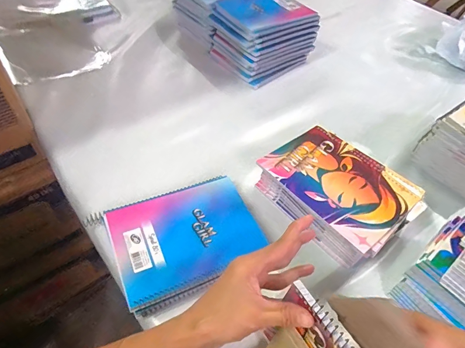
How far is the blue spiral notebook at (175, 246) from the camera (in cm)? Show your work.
Edges: (116, 266), (258, 224)
Real size ≈ 20.9 cm
Size in pixels = √((258 - 116)² + (266 - 224)²) = 148 px
Focal length ≈ 330 px
Depth = focal length × real size / size in pixels = 330 × 20.9 / 148 = 46.6 cm
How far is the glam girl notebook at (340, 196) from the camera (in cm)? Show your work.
Edges: (292, 140), (395, 225)
Real size ≈ 20.2 cm
Size in pixels = √((395 - 292)² + (225 - 140)²) = 134 px
Depth = focal length × real size / size in pixels = 330 × 20.2 / 134 = 49.7 cm
